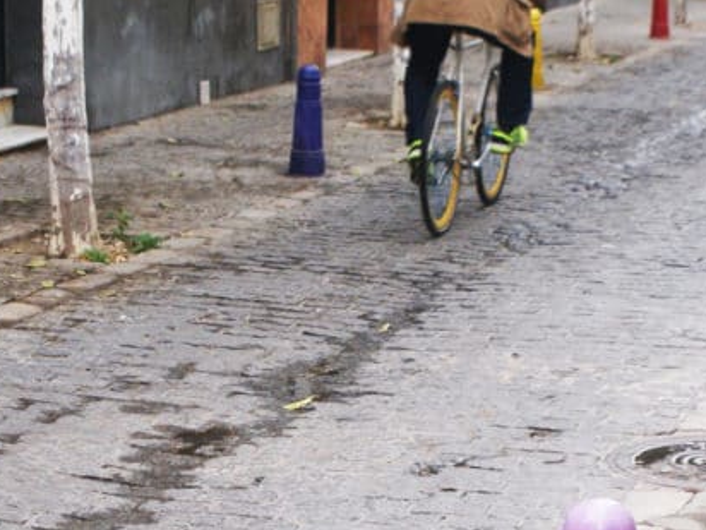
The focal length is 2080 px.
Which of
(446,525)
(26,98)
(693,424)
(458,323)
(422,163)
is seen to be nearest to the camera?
(446,525)

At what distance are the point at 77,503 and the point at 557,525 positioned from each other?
59.7 inches

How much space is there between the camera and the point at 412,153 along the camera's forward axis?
11063mm

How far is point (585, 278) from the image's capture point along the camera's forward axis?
1039 centimetres

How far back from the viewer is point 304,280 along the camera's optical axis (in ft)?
33.6

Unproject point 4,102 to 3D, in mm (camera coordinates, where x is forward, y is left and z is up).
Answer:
(14723, 2440, 1138)

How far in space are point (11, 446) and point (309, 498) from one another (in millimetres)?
1173

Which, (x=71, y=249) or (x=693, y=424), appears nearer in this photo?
(x=693, y=424)

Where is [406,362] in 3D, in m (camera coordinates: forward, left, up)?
(8.60, -0.22, -0.40)

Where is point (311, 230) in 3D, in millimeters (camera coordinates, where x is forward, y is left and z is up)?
(11651, 233, 191)

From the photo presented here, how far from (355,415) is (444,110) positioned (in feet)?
12.5

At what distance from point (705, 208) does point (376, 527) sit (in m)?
6.69

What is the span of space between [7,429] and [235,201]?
207 inches

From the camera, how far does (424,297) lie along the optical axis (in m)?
9.89

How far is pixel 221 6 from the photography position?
17.3 meters

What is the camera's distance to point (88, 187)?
10.6m

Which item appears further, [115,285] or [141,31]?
[141,31]

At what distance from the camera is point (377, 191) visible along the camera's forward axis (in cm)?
1315

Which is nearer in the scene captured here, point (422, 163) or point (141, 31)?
point (422, 163)

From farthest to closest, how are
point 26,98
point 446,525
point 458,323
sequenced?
point 26,98, point 458,323, point 446,525

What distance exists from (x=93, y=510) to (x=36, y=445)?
2.55 feet

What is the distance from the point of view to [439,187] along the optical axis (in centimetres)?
1142

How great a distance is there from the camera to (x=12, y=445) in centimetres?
723
